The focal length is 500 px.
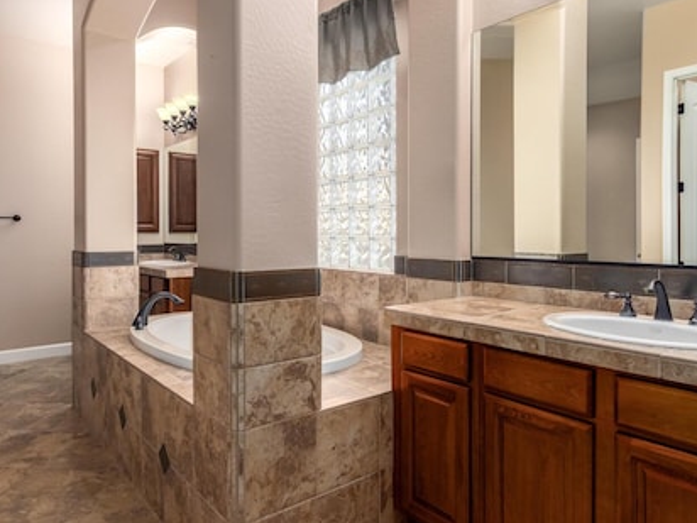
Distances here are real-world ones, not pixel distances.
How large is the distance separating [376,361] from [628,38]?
1614 mm

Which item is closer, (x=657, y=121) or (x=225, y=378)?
(x=225, y=378)

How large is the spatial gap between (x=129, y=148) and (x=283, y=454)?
2.24m

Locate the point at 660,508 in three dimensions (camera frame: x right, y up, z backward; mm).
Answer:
(727, -573, -1192)

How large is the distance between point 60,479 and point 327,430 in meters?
1.42

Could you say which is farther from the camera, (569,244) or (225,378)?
(569,244)

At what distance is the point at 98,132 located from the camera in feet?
9.43

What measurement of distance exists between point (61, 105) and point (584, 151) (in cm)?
421

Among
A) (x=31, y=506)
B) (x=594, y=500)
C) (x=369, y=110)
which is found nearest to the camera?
(x=594, y=500)

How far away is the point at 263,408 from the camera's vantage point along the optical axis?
147 cm

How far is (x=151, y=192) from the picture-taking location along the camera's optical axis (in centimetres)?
480

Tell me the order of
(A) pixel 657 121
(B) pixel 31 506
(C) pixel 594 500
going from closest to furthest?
(C) pixel 594 500 < (A) pixel 657 121 < (B) pixel 31 506

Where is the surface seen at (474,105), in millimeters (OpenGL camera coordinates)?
(556, 689, -2170)

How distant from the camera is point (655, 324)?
5.16ft

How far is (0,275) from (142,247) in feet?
3.76

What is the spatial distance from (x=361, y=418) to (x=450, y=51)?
156 centimetres

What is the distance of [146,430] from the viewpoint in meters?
2.02

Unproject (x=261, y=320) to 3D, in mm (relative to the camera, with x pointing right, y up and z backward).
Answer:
(-253, -169, -1456)

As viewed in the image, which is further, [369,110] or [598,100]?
[369,110]

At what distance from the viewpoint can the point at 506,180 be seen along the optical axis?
7.00 ft

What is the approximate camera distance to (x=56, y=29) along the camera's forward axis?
3.88m

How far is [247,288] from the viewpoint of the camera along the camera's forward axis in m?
1.42

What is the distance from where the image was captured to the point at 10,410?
3.10 m
